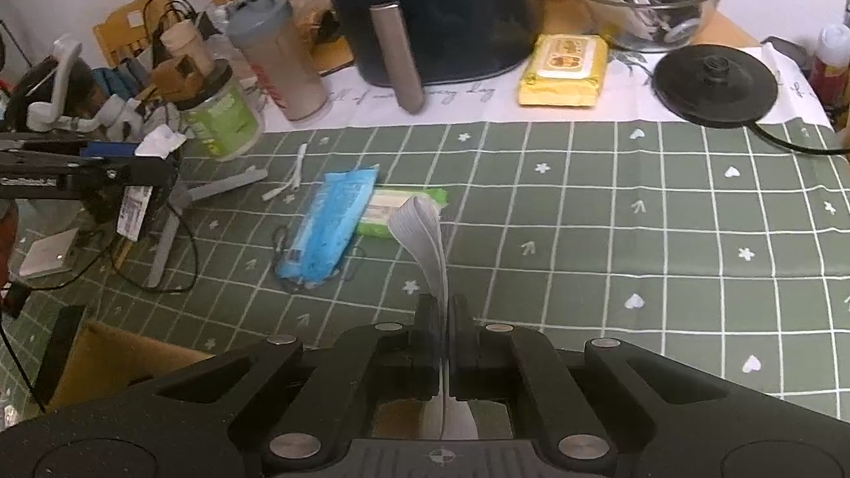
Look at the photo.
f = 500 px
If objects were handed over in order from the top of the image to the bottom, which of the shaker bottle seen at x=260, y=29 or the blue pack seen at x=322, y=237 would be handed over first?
the shaker bottle
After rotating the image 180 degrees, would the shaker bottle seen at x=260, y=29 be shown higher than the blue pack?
no
